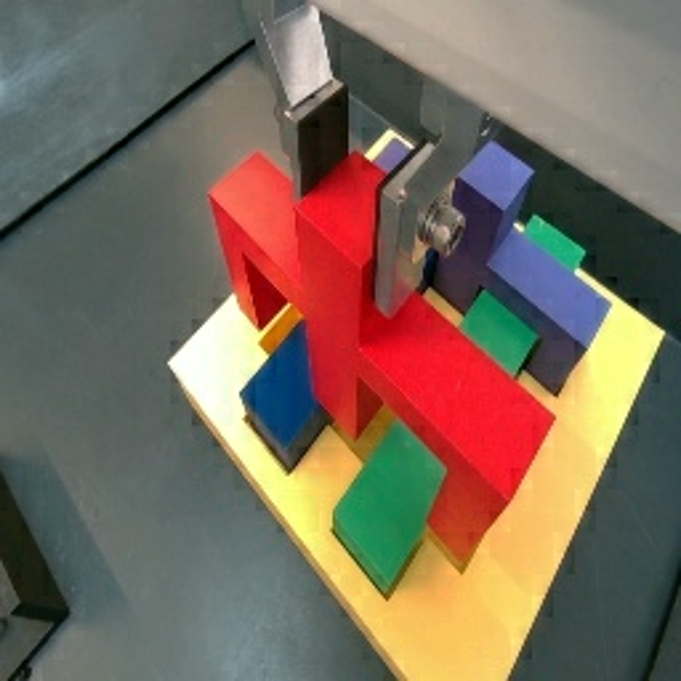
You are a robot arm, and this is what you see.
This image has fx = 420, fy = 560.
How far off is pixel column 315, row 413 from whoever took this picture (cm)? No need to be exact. 23
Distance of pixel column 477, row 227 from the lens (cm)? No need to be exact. 23
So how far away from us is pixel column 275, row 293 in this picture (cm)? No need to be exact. 24
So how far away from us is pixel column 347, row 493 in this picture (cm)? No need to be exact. 21
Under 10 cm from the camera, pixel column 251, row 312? No
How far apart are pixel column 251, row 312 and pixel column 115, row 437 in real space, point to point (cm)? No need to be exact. 15
